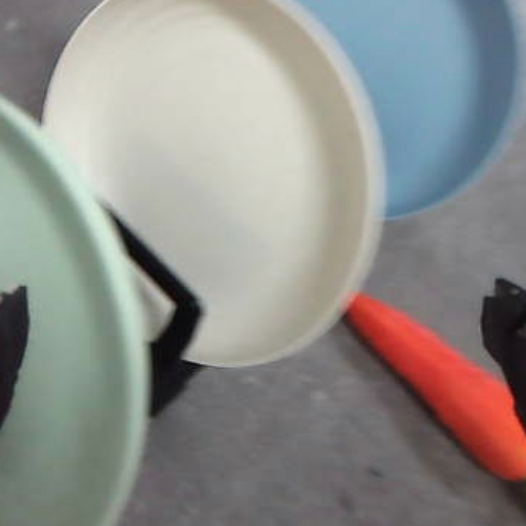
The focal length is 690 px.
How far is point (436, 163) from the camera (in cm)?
44.1
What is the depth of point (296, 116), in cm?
34.3
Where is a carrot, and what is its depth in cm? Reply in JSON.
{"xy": [470, 400], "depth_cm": 38.4}
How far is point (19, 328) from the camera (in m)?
0.13
